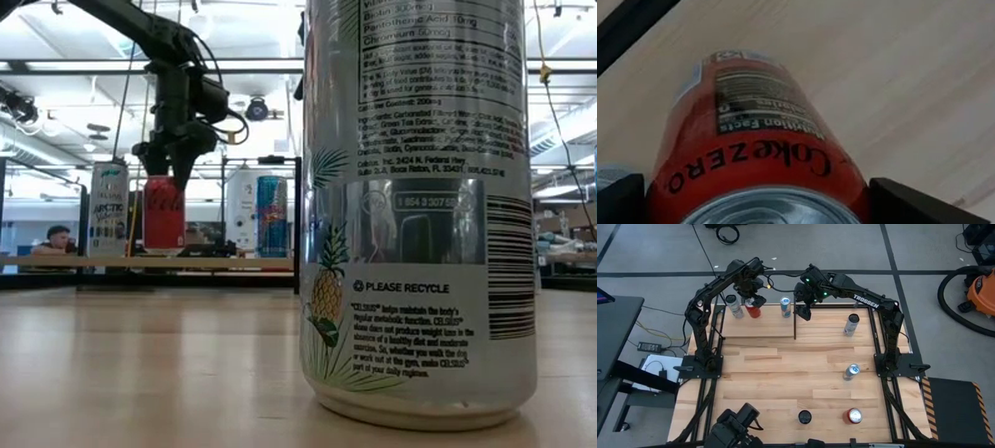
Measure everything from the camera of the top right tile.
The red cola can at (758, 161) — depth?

approx. 91 mm

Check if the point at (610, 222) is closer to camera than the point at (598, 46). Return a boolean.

true

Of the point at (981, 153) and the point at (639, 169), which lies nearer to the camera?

the point at (639, 169)

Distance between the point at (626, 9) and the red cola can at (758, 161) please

approx. 162 mm

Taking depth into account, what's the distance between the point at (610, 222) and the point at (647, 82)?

approx. 138 mm

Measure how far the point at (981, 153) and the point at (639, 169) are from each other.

approx. 200 mm

